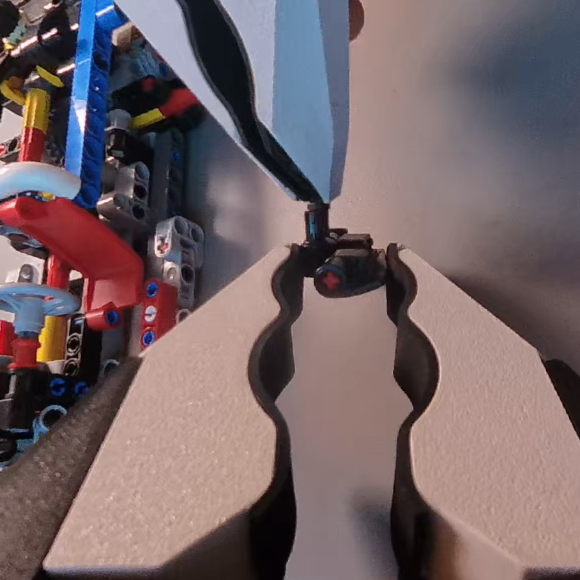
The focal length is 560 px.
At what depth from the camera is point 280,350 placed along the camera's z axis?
0.11 meters

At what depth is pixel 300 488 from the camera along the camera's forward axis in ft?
0.52

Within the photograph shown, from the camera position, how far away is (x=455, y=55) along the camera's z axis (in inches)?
6.68

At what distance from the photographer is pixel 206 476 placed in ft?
0.25

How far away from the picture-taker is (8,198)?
0.17 meters

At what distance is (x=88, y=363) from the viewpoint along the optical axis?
7.26 inches
